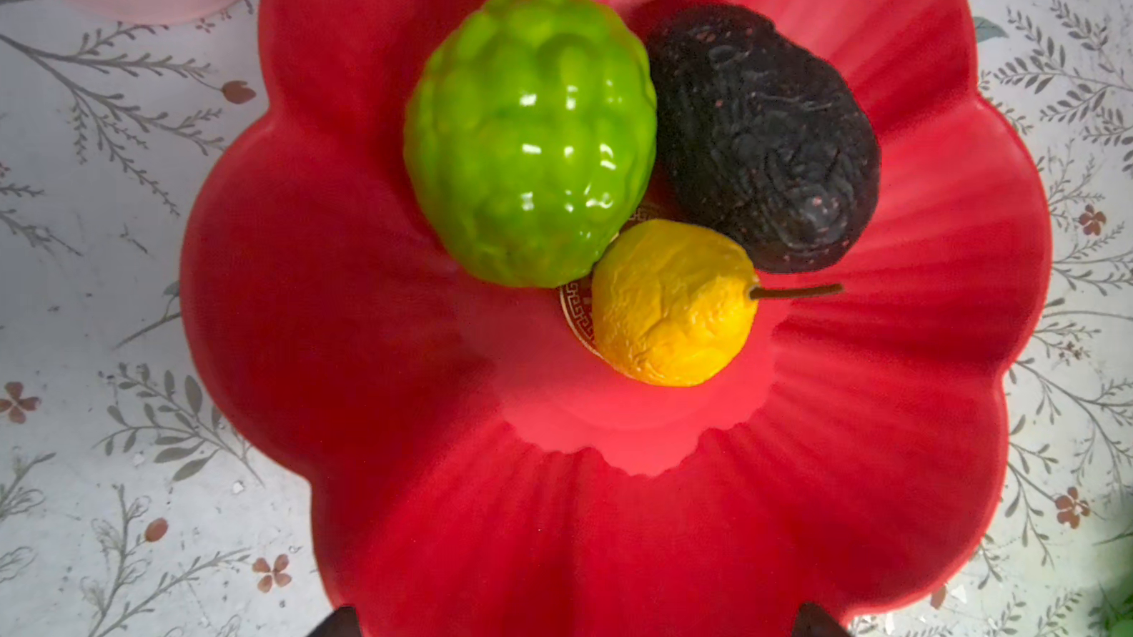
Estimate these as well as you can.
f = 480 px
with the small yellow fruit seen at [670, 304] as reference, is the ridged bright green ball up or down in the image Up
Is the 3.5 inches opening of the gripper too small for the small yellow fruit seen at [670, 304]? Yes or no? No
